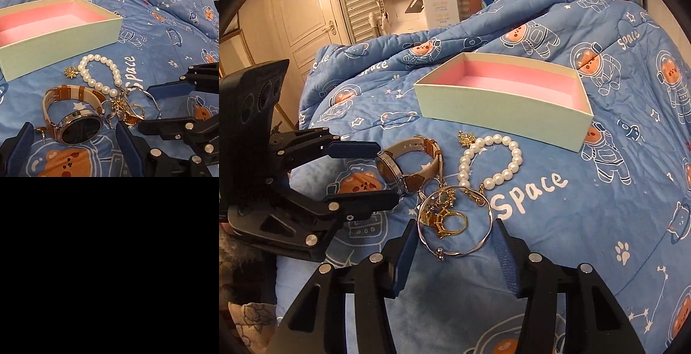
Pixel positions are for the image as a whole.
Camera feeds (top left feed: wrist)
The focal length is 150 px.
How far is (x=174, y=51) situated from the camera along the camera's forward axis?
0.991ft

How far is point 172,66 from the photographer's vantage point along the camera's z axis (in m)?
0.253

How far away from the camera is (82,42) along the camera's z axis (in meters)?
0.200

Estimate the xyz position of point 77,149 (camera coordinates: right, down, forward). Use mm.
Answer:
(-24, 51, 115)

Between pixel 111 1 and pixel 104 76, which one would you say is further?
pixel 111 1

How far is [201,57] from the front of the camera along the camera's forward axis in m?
0.324

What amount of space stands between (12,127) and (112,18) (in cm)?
22.9

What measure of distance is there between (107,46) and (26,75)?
141 millimetres

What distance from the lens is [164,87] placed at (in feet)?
0.555

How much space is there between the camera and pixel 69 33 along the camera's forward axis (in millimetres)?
174

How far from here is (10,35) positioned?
21.3 cm

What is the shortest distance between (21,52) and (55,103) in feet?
0.224

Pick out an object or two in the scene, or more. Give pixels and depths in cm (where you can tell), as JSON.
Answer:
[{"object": "small gold stud earring", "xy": [41, 130], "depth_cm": 11.7}, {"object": "pearl bracelet", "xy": [100, 76]}, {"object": "watch", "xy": [76, 114], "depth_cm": 10.9}, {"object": "open box", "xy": [56, 42], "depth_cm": 16.7}]

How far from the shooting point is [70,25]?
0.277 meters

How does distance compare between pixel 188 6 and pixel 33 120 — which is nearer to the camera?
pixel 33 120

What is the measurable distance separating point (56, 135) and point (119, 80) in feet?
0.344

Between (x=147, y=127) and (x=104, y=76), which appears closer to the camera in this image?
(x=147, y=127)

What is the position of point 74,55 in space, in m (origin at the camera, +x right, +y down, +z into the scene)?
(-0.049, -0.047, 0.207)
